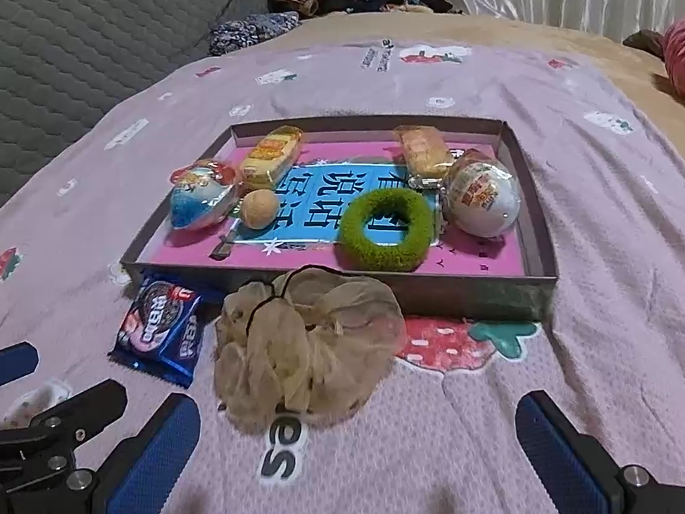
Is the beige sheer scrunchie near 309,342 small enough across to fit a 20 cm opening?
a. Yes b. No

a

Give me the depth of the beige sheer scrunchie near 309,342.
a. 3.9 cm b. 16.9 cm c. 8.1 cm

b

